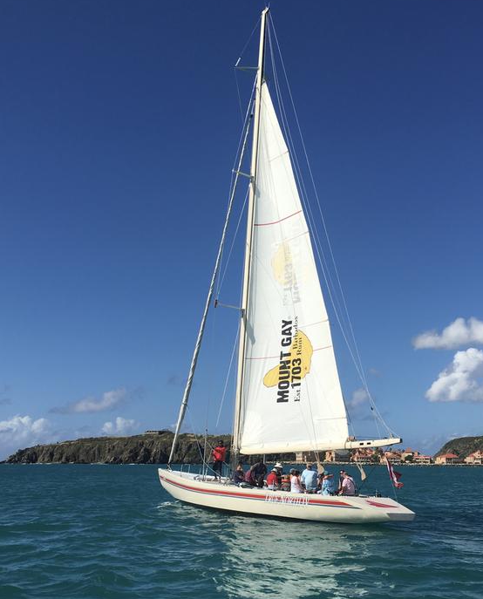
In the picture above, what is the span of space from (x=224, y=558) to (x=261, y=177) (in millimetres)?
17707

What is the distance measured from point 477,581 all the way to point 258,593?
5.71 m

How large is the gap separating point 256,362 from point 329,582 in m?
13.1

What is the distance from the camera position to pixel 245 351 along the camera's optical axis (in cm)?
2626

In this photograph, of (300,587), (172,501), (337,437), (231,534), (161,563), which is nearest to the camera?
(300,587)

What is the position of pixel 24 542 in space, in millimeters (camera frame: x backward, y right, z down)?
(-19217, -7386, 8285)

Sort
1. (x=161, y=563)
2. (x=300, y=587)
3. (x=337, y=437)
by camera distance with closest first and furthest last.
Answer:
(x=300, y=587)
(x=161, y=563)
(x=337, y=437)

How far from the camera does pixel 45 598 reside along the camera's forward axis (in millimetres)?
12316

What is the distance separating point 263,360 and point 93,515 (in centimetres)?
1123

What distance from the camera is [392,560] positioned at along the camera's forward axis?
53.2 feet

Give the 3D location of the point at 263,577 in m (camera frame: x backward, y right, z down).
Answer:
(-13.92, 0.54, 6.83)

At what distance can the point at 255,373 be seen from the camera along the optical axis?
2597 cm

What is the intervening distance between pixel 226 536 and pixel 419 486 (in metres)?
49.6

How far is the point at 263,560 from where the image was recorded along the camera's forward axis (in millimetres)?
15746

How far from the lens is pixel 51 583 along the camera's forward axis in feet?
44.6

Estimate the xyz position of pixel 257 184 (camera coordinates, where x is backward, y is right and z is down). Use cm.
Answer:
(-2754, 80, -574)

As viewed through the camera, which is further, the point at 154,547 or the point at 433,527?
the point at 433,527

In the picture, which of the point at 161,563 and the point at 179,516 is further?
the point at 179,516

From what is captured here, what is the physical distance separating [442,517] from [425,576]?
47.8 ft

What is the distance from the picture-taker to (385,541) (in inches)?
759

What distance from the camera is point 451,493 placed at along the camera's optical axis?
48975 mm

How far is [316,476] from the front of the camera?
2310 centimetres

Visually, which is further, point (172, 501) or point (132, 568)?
point (172, 501)
